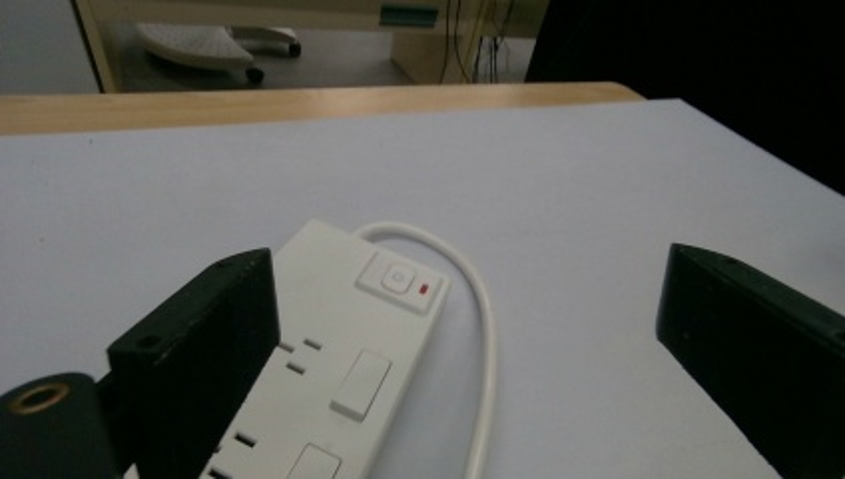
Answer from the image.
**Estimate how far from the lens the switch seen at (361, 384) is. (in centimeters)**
17.1

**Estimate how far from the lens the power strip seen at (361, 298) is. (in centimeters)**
20.4

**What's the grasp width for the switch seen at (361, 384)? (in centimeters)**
1.3

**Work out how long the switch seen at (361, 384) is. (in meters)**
0.029

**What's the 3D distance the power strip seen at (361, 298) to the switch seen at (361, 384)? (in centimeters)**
4.4

